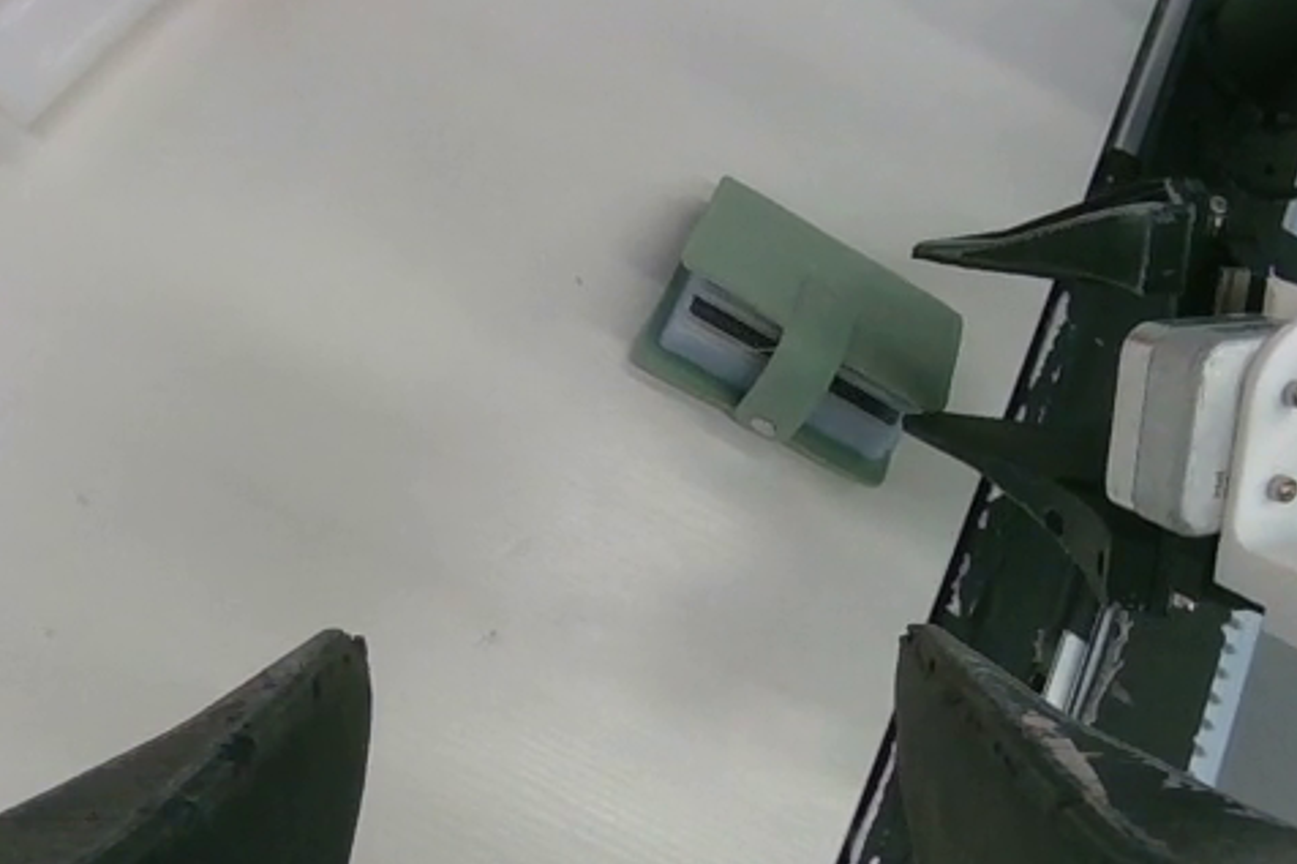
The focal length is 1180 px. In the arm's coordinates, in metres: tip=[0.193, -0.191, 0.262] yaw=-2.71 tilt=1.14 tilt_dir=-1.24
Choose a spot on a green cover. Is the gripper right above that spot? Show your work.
Green cover: pixel (859, 320)
Spot straight below the gripper: (481, 741)
Gap right in the image ~ 0.126 m
Gap up in the image ~ 0.145 m
Image right, in the arm's axes = (cos(yaw), sin(yaw)) = (cos(-2.71), sin(-2.71)) = (-0.908, -0.418)
Image up, in the arm's axes = (-sin(yaw), cos(yaw)) = (0.418, -0.908)
Move = gap right * image right + gap up * image up = 0.126 * (-0.908, -0.418) + 0.145 * (0.418, -0.908) = (-0.054, -0.184) m
Goal = tip + move = (0.193, -0.191) + (-0.054, -0.184) = (0.139, -0.375) m
Distance to move = sqrt((-0.054)**2 + (-0.184)**2) = 0.192 m
Lined up (within 0.02 m)? 0.192 >= 0.02, so no
